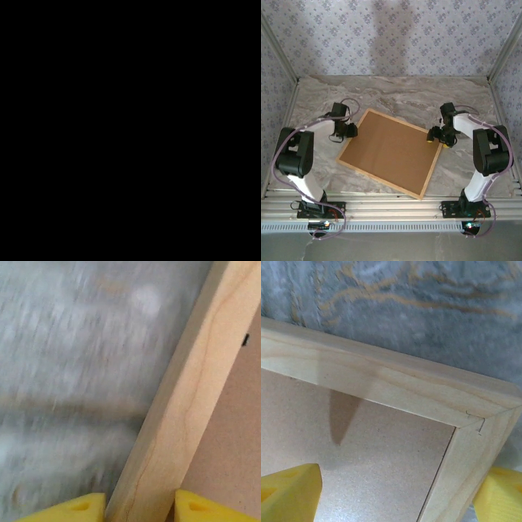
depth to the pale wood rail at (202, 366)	9 cm
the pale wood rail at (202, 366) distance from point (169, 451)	3 cm
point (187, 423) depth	9 cm
